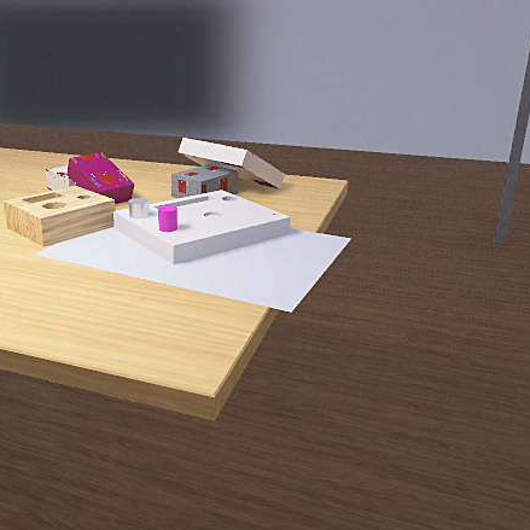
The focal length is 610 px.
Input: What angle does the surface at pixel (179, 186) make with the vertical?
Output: 0 degrees
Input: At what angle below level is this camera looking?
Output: 23 degrees
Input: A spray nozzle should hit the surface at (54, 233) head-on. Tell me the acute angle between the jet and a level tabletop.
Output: 0 degrees
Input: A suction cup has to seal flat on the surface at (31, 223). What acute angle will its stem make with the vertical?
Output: 90 degrees
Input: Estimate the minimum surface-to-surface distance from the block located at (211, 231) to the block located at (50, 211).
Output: 0.6 cm
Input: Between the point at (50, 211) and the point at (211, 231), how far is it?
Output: 24.7 cm
